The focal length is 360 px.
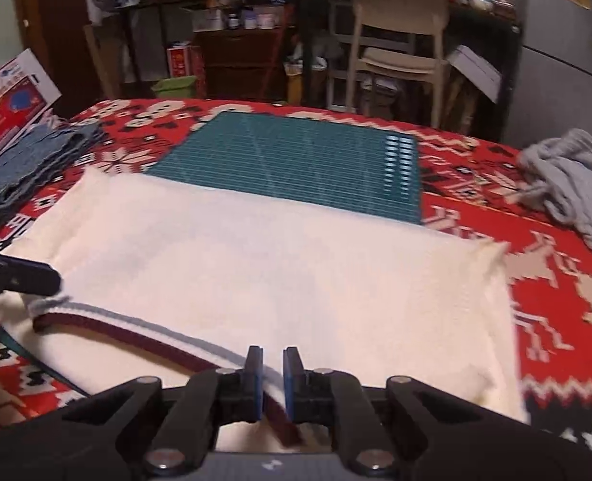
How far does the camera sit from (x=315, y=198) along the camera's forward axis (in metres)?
0.34

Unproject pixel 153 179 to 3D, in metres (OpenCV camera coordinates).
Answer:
(-0.143, -0.064, 0.338)

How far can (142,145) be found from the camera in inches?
17.65

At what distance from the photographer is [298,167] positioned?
0.39 metres

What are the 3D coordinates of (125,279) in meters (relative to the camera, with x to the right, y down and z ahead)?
(-0.123, 0.027, 0.237)

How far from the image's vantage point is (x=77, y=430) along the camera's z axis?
2.05 inches

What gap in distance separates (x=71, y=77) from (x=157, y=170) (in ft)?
8.00

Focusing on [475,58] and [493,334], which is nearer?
[493,334]

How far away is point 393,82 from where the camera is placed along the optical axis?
161.5 centimetres

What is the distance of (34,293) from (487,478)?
25.9cm

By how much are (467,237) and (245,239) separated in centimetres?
20.1

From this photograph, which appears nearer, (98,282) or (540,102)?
(98,282)

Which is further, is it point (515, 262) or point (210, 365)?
point (515, 262)

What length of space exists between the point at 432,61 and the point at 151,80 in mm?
2043

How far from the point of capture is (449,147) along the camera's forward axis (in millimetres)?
462

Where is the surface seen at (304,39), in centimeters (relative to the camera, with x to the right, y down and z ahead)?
(5.4, -94.9, 149.2)

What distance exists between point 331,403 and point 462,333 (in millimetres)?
155

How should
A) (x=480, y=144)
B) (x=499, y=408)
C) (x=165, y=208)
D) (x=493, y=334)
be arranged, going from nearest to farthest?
(x=499, y=408) < (x=493, y=334) < (x=165, y=208) < (x=480, y=144)

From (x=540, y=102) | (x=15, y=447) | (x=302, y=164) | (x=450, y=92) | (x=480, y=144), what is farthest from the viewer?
(x=450, y=92)

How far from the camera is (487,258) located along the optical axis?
249mm

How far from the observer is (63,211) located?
30.4 centimetres

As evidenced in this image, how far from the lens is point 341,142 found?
44.9 centimetres

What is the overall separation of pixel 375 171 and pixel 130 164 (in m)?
0.29
